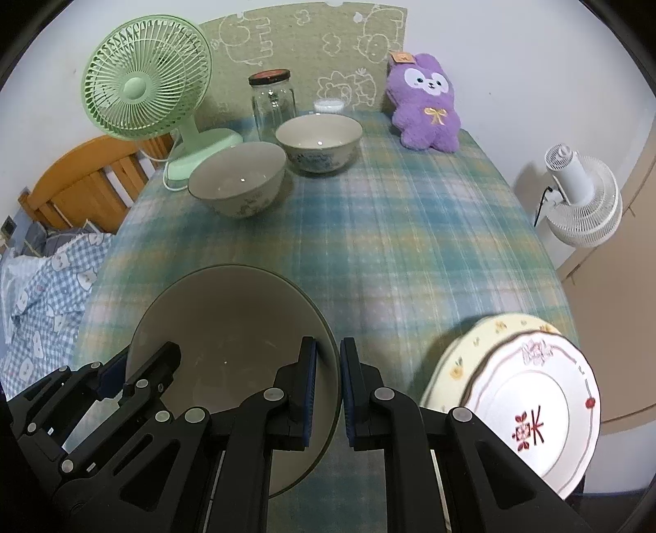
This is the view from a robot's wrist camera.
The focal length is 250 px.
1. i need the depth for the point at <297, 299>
about 4.9 in
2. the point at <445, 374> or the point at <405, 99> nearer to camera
the point at <445, 374>
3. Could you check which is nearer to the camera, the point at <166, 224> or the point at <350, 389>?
the point at <350, 389>
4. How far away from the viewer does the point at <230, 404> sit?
about 5.8 in
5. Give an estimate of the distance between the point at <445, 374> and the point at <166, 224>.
about 15.7 in
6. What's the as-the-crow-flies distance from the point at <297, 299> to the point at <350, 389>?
about 2.2 in
